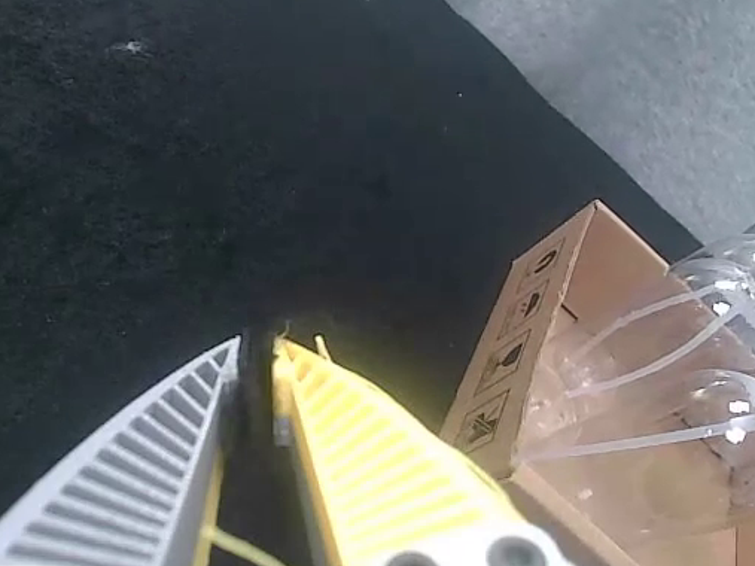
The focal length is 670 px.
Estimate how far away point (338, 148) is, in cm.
30.1
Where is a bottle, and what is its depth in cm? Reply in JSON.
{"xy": [697, 455], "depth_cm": 20.3}
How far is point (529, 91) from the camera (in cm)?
43.3
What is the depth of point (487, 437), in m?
0.211
